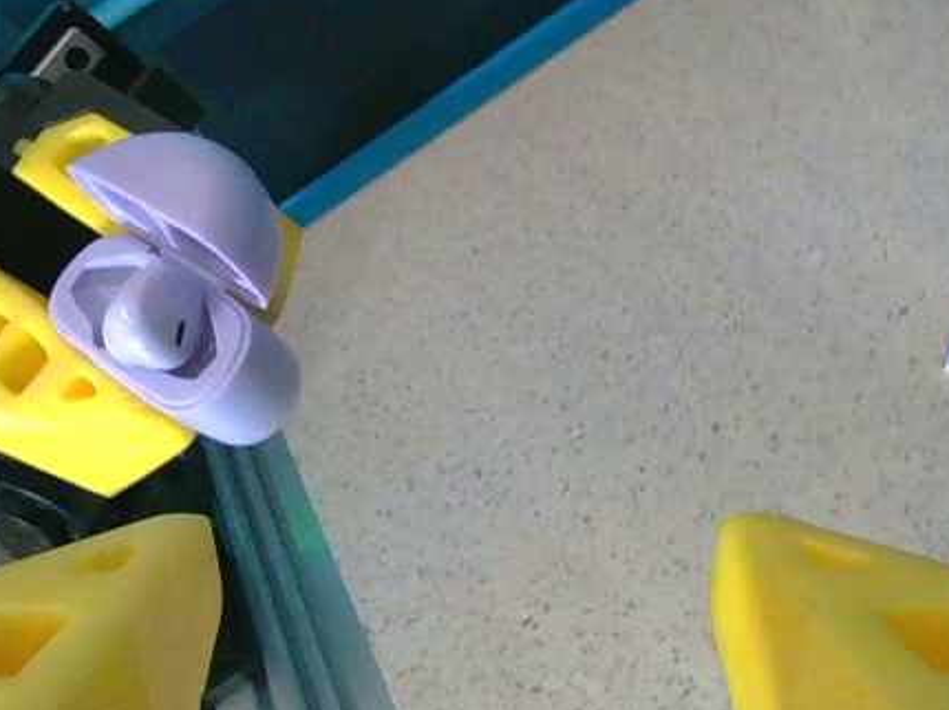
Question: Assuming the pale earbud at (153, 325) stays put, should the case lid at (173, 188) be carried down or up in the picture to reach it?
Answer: Down.

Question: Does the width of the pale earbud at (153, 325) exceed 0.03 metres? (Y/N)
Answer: N.

